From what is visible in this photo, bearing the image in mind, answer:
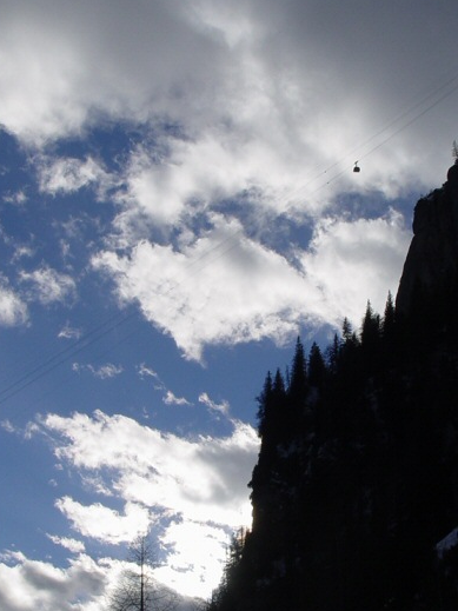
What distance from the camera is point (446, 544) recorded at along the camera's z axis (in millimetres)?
40276

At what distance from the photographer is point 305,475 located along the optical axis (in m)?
70.9

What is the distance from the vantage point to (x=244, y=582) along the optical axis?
6606cm

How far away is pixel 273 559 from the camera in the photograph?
6481 centimetres

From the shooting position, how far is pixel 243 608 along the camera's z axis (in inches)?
2356
